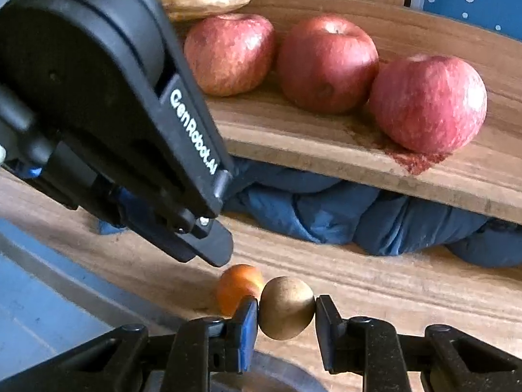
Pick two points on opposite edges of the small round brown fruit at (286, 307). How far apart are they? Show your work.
Physical span ≈ 2.7 cm
Opposite edges: (286, 276), (286, 340)
Apparent span = 340 − 276 = 64 px
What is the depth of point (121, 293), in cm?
18.6
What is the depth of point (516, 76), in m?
0.214
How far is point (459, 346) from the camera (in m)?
0.080
